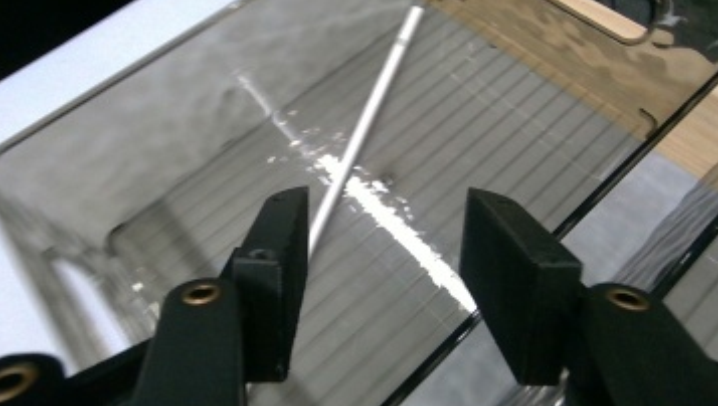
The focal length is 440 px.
Q: Which would the camera see as farther away: the white chopstick at 361,133 or point 244,278?
A: The white chopstick at 361,133
Q: Which would the camera see as farther away: point 560,336 or point 535,17?
A: Point 535,17
Q: Which would the camera see as farther away: point 29,121 or point 222,252?
A: Point 29,121
Q: How far is point 153,169 from me, looking through this camera? Roughly is fine.
A: 21 centimetres
Q: Quick one: depth of point 714,95? Roughly is fine.
A: 23 centimetres
